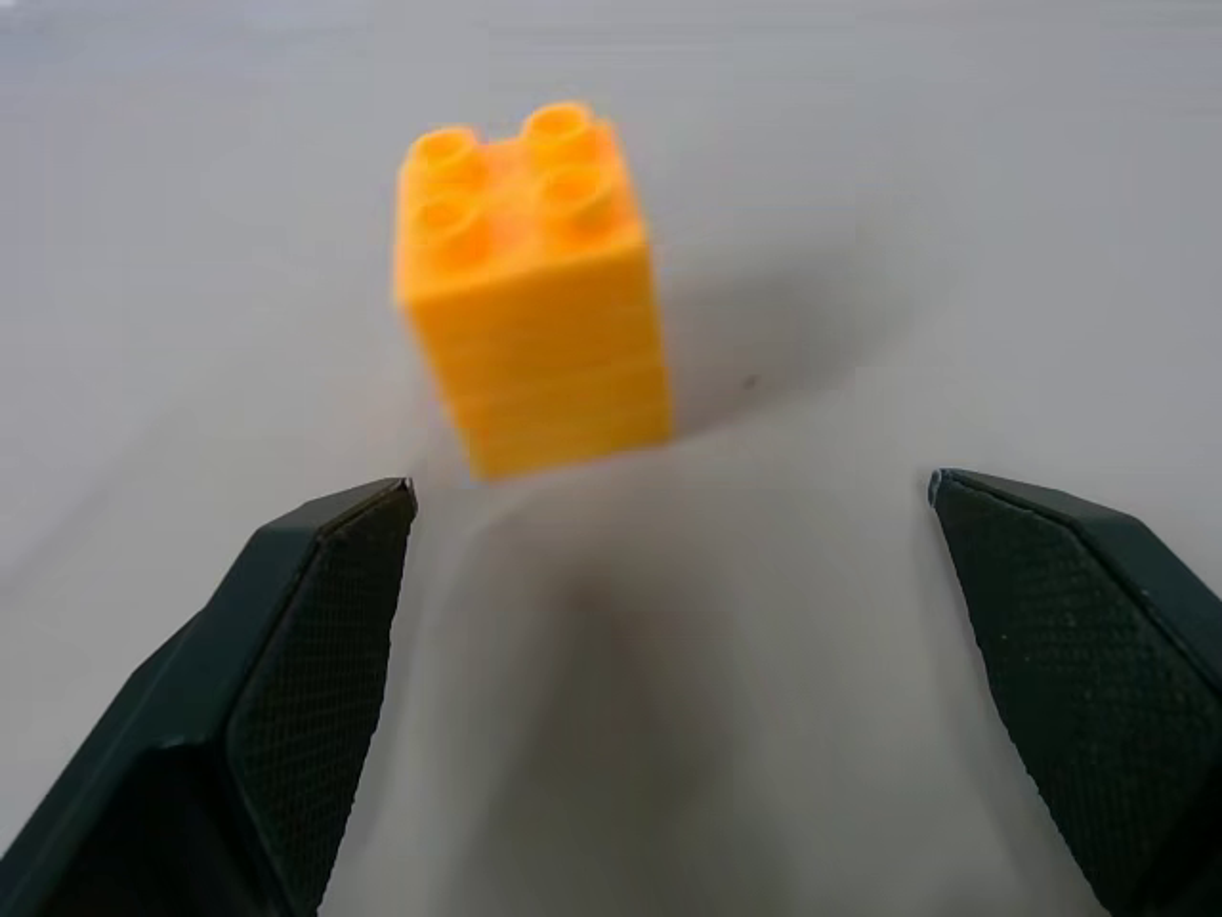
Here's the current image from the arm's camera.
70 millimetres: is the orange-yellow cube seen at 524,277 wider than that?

No

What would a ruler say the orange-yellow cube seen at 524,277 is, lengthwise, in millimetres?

49 millimetres

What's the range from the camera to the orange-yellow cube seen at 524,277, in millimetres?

91 millimetres

